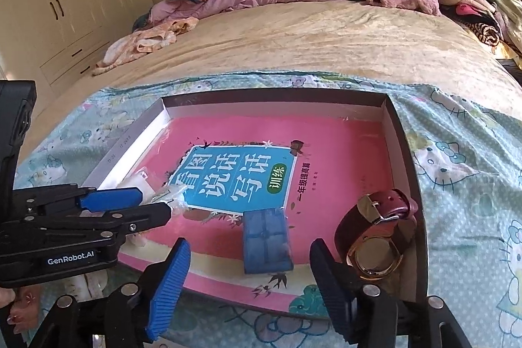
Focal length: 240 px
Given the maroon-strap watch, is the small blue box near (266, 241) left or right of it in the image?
Left.
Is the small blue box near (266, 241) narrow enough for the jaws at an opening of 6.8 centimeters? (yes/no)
Yes.
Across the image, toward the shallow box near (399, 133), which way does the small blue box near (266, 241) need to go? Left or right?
Right.
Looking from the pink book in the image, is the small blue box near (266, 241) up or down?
Down.
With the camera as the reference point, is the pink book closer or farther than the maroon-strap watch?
Farther.
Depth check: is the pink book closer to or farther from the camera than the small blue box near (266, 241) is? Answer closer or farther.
Farther.
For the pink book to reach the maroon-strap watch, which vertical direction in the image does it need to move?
Down.
